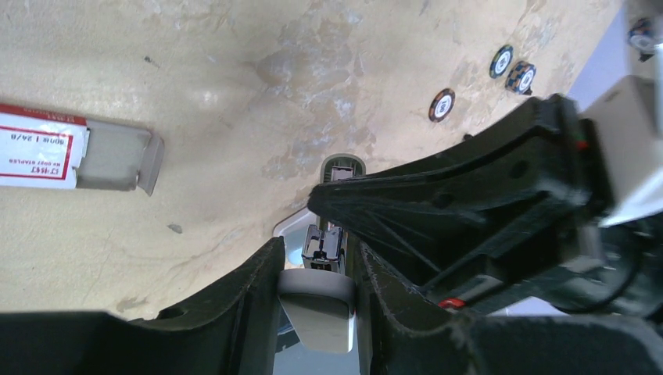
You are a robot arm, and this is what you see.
- What distance separates the grey stapler seen at column 315, row 308 from the camera in centimeters? Roughly is fine.
- roughly 12 cm
- What distance separates the worktop seen at column 235, row 78 from the camera in centimeters? Roughly is fine.
- roughly 22 cm
- What distance separates point column 127, row 136 from the camera in centimeters? Roughly is fine.
- roughly 20 cm
- What distance separates point column 315, row 48 from the camera in centimeters? Roughly is fine.
- roughly 24 cm
- What distance separates point column 421, row 166 from the camera in centimeters? Roughly is fine.
- roughly 16 cm
- What distance separates point column 403, row 272 from the camera in centimeters? Roughly is fine.
- roughly 18 cm
